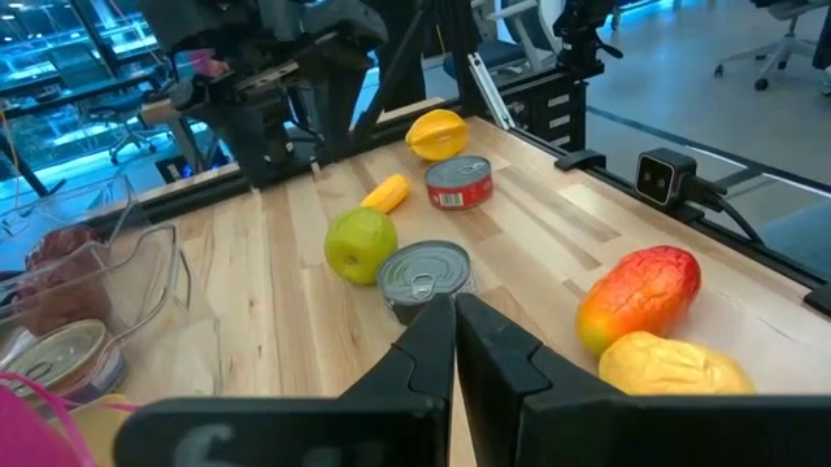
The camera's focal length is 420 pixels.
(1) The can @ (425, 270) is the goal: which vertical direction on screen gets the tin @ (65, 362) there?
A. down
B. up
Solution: B
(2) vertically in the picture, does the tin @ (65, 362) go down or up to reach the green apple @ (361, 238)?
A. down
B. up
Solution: B
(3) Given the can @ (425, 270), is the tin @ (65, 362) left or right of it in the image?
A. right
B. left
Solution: B
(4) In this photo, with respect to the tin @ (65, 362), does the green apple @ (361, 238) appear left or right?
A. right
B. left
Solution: A
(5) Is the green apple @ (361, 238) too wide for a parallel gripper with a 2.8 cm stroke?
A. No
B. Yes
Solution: B
